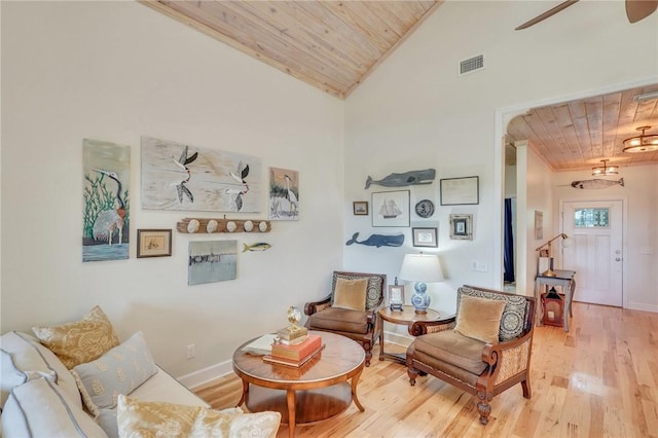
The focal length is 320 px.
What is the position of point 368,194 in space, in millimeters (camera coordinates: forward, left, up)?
(4402, -541, 330)

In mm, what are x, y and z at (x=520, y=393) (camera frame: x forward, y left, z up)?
(2852, -1697, -1542)

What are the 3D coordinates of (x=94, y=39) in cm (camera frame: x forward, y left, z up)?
(241, 175, 134)

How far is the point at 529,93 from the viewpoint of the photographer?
10.5 feet

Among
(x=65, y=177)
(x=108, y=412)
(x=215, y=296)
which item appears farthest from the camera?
(x=215, y=296)

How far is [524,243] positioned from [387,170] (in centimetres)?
235

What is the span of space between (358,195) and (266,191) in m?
1.43

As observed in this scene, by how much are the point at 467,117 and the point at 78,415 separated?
3894mm

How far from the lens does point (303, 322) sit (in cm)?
413

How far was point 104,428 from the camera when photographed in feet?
4.70

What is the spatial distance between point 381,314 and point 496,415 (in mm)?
1314

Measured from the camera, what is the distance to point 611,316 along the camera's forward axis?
5457 millimetres

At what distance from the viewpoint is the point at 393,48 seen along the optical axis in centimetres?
418

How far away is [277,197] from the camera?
3.70 m

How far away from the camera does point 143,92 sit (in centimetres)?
266

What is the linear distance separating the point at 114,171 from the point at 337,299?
8.63ft

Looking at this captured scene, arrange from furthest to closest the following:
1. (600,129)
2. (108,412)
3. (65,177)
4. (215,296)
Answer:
(600,129) → (215,296) → (65,177) → (108,412)

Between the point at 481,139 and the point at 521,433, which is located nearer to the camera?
the point at 521,433

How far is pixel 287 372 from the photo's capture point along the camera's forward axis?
7.07 ft

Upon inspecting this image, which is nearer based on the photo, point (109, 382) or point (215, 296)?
point (109, 382)

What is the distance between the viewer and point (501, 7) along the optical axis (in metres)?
3.36

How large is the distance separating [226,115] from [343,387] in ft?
9.01

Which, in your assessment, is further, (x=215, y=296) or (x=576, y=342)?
(x=576, y=342)
